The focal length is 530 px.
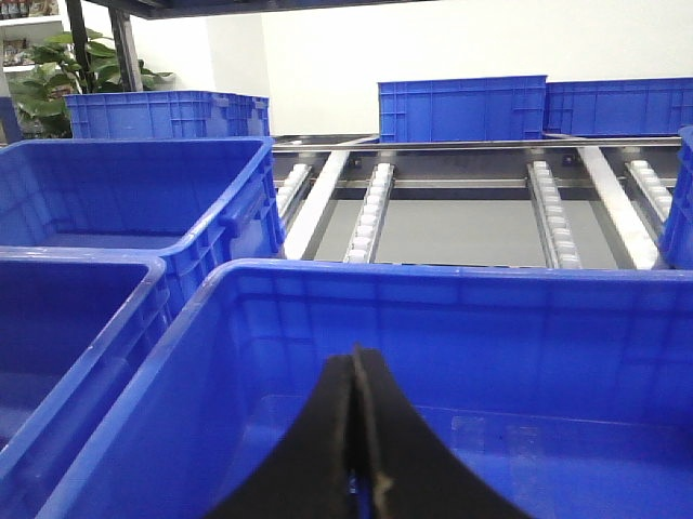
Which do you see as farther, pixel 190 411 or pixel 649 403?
pixel 649 403

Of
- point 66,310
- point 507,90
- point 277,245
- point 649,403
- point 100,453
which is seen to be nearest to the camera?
point 100,453

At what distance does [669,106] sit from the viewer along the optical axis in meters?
1.46

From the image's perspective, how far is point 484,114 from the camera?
130.4 cm

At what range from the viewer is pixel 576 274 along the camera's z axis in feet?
1.34

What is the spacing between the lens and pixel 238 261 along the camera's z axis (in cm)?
47.2

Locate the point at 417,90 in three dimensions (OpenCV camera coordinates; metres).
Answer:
(0.166, -0.393, 1.323)

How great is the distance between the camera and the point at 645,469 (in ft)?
1.42

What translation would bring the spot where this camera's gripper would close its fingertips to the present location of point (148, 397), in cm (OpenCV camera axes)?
(-13.4, 6.7, 23.5)

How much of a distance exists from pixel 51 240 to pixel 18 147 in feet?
0.49

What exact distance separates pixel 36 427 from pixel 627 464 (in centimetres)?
44.1

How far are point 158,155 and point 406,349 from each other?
507 mm

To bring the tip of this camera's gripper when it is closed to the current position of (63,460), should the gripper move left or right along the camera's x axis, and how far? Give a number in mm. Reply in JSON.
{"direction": "left", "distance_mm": 187}

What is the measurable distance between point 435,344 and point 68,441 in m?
0.29

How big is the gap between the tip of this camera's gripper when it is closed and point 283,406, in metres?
0.43

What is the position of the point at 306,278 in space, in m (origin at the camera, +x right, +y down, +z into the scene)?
(-0.038, 0.026, 0.456)

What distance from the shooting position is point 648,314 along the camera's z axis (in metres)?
0.41

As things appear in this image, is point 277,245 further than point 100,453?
Yes

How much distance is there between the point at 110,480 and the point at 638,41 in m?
2.65

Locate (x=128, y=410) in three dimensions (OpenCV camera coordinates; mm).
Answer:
(-139, 102, 335)

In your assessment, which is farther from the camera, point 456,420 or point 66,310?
point 66,310

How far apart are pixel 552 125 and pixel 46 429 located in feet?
4.96

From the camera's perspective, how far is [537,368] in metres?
0.46

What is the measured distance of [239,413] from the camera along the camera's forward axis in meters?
0.50

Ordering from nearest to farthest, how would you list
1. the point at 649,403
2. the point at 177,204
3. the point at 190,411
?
1. the point at 190,411
2. the point at 649,403
3. the point at 177,204

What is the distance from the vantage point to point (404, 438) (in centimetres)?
8.0

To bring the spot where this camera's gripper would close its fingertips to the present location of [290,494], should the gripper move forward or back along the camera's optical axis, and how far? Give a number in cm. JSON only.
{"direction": "back", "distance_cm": 5.1}
